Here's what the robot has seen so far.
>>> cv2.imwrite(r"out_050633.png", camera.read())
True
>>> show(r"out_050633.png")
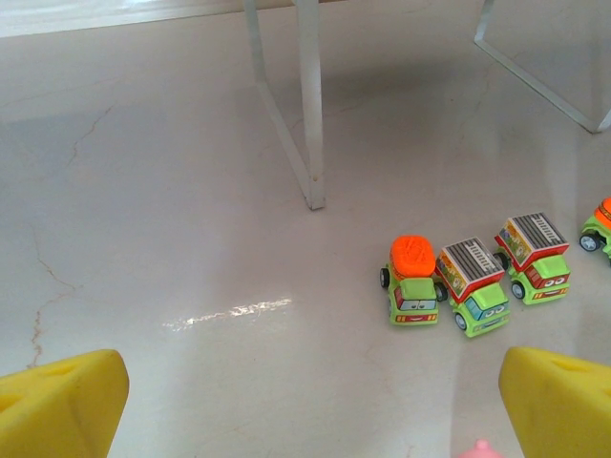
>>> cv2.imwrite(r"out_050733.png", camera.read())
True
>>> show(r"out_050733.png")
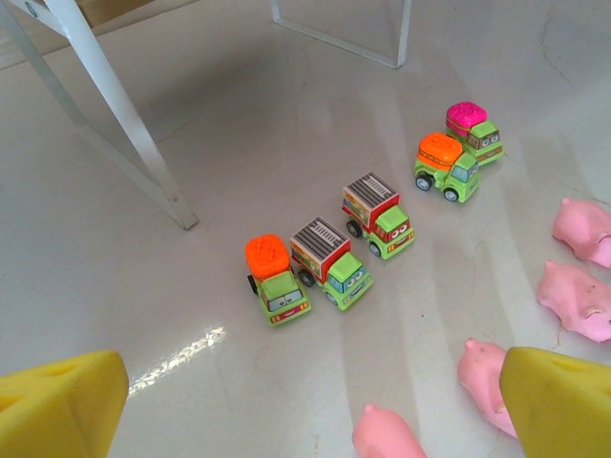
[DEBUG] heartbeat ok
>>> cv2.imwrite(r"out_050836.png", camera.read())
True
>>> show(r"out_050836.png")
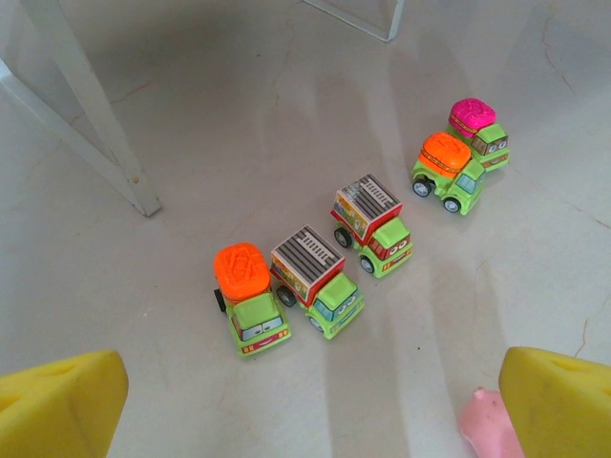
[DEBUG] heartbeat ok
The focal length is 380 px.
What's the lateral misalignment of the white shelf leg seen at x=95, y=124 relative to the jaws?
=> Left: 4.1 inches
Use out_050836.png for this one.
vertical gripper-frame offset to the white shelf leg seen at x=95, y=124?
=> Up: 1.6 inches
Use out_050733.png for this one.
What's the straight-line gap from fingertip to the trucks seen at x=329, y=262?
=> 5.3 inches
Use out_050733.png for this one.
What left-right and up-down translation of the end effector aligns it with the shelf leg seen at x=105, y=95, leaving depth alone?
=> Left: 4.4 inches and up: 1.9 inches
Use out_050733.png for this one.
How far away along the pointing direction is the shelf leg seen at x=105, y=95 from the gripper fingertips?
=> 5.7 inches
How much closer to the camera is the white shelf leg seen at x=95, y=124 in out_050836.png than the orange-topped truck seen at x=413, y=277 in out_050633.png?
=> 1.8 inches
